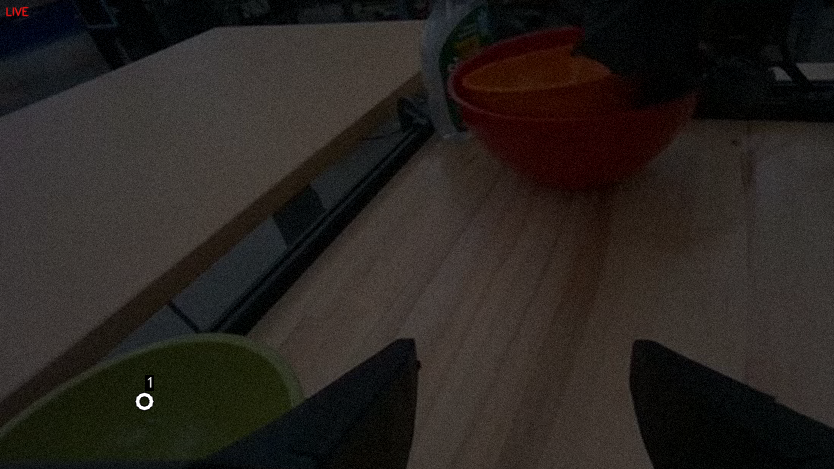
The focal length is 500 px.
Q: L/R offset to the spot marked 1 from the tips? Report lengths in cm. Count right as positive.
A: -22.8
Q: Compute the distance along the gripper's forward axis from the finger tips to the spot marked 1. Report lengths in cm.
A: 16.5
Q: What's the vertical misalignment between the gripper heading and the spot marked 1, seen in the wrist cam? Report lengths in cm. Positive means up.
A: -12.1
